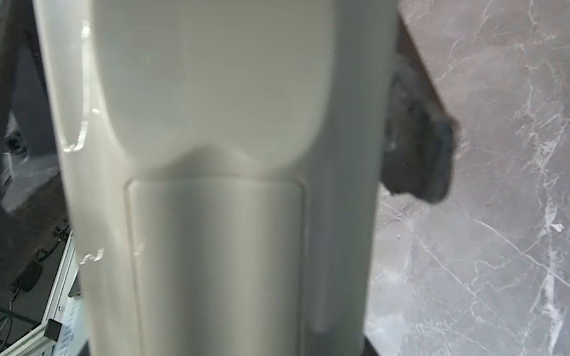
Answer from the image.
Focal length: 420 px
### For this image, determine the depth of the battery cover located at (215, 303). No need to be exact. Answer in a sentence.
From the lens, the battery cover located at (215, 303) is about 7 centimeters away.

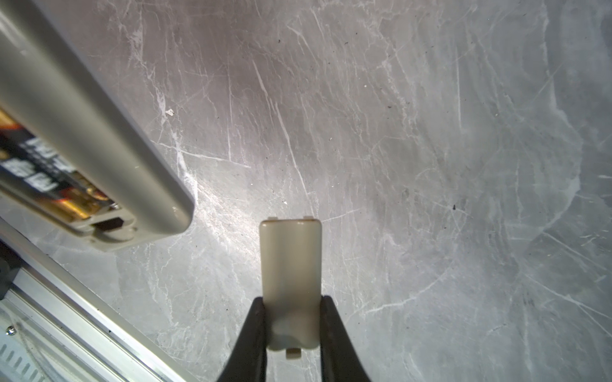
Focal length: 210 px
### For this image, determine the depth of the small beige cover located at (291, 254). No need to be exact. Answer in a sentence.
From the lens, the small beige cover located at (291, 254) is about 8 centimeters away.

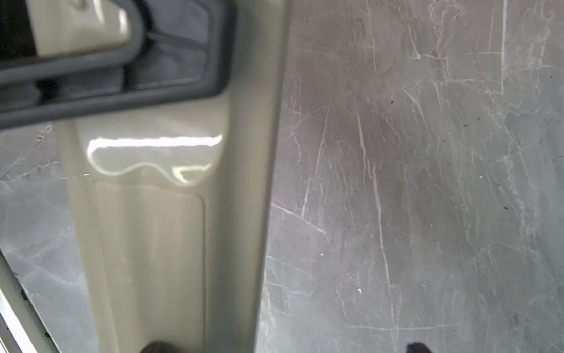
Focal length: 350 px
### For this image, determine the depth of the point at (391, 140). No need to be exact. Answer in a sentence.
From the lens, the point at (391, 140) is about 27 centimeters away.

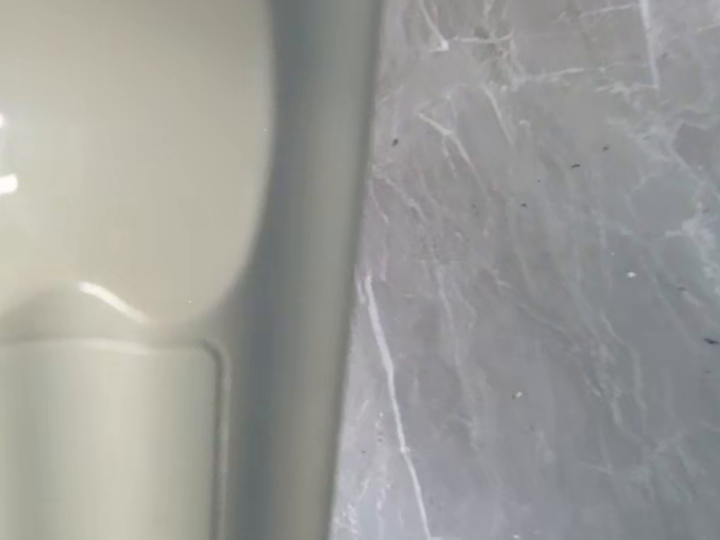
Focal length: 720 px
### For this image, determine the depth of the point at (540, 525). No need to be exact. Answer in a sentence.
From the lens, the point at (540, 525) is about 26 centimeters away.

